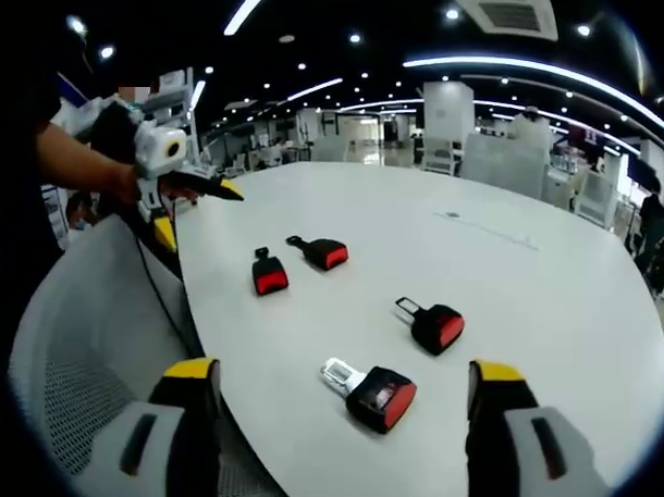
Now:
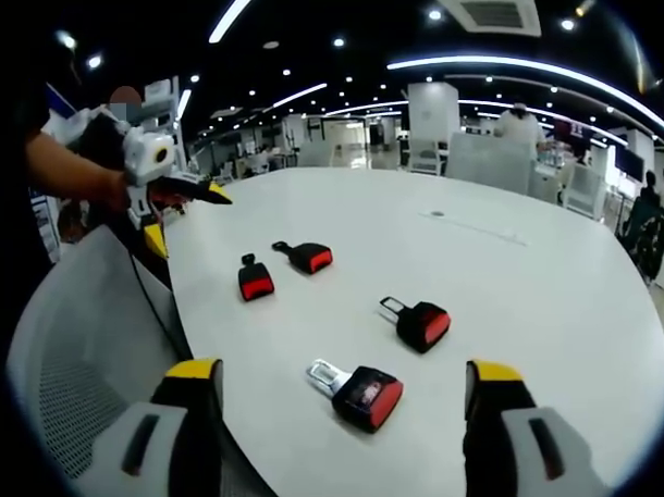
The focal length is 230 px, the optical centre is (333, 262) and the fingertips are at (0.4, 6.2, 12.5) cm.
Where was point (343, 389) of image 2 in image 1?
[357, 389]
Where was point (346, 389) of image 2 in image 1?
[361, 389]
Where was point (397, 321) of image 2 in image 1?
[413, 322]
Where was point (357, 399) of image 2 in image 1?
[371, 399]
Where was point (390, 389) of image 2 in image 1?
[404, 391]
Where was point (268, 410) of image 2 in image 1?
[279, 408]
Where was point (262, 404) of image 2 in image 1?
[274, 401]
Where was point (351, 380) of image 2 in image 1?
[365, 380]
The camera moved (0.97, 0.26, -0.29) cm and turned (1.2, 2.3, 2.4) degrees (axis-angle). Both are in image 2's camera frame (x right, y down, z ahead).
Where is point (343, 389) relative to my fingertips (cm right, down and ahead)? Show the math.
Same point in image 1: (357, 389)
Lens distortion: too large to triangulate
Depth by eye ≈ 17.0 cm
Right of the camera ≈ 0.8 cm
Down from the camera ≈ 10.6 cm
From the fingertips = (right, down, depth) − fingertips = (0.8, 10.6, 17.0) − (0.4, 6.2, 12.5) = (0.4, 4.4, 4.5) cm
Between the fingers? no
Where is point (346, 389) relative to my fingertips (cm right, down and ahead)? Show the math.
Same point in image 1: (361, 389)
Lens distortion: too large to triangulate
Depth by eye ≈ 16.9 cm
Right of the camera ≈ 1.1 cm
Down from the camera ≈ 10.5 cm
From the fingertips = (right, down, depth) − fingertips = (1.1, 10.5, 16.9) − (0.4, 6.2, 12.5) = (0.7, 4.3, 4.4) cm
Between the fingers? no
